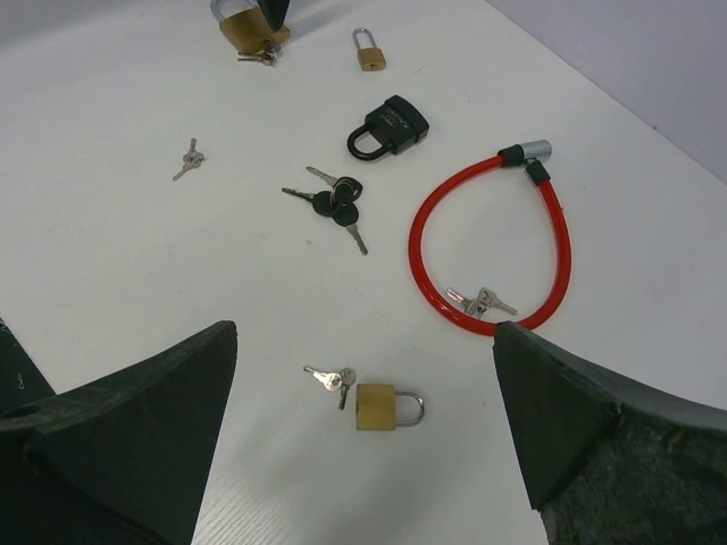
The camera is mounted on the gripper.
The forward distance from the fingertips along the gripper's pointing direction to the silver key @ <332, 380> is ninety-two millimetres.
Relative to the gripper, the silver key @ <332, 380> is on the left.
